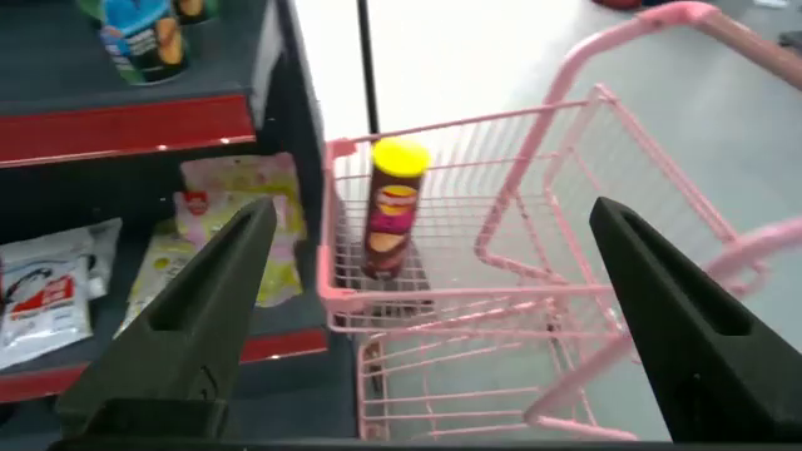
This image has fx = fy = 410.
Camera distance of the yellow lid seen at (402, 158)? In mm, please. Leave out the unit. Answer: 473
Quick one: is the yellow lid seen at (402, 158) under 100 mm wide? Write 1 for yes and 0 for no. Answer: 1
